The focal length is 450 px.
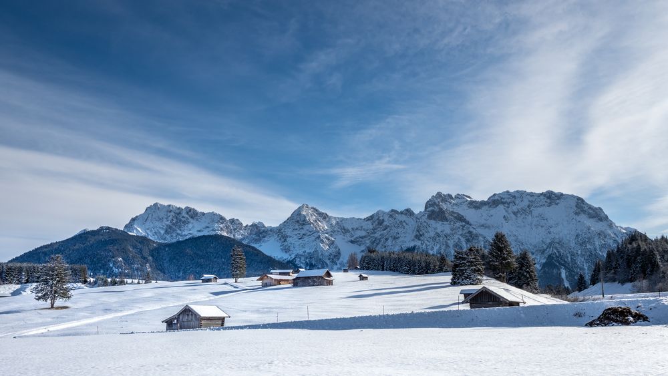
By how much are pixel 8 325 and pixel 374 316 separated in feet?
174

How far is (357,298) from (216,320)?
27841mm

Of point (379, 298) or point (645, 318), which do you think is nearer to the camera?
point (645, 318)

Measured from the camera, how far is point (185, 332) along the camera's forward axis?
49.9m

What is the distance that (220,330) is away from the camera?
4953 cm

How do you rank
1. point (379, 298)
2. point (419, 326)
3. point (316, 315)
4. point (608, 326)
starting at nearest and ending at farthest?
point (608, 326)
point (419, 326)
point (316, 315)
point (379, 298)

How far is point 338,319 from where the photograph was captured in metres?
46.2

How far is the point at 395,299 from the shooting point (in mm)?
71375

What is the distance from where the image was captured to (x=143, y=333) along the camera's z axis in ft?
165

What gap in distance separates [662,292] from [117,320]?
83898 millimetres

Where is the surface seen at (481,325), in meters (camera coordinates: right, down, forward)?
(13.53, 12.59, 41.09)

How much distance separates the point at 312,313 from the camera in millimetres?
60094

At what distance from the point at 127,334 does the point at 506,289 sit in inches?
2119

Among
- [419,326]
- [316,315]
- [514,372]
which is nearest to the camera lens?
[514,372]

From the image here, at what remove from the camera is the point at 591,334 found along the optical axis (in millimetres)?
32031

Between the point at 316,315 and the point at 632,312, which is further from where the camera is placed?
the point at 316,315

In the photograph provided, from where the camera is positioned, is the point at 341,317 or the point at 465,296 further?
the point at 465,296

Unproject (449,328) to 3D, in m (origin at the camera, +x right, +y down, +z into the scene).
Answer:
(10.54, 12.81, 40.84)

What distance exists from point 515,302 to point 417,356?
34.6 metres

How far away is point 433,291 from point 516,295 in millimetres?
18012

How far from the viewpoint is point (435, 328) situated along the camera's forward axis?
42000 mm

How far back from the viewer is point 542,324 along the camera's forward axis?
131 ft

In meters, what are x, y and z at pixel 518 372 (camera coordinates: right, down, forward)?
(7.30, 7.31, 17.75)
